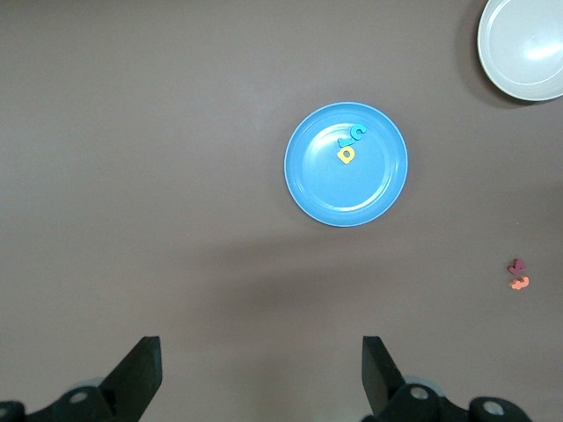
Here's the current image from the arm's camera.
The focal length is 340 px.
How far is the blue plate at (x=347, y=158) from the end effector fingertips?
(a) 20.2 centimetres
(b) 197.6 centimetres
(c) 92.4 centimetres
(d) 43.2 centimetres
d
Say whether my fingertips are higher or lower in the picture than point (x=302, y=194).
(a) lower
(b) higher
a
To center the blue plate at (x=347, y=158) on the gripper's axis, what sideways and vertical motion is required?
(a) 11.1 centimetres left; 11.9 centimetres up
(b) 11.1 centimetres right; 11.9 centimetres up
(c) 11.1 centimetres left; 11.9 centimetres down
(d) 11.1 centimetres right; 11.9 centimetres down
b
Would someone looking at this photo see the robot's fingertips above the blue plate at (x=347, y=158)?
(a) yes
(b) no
b
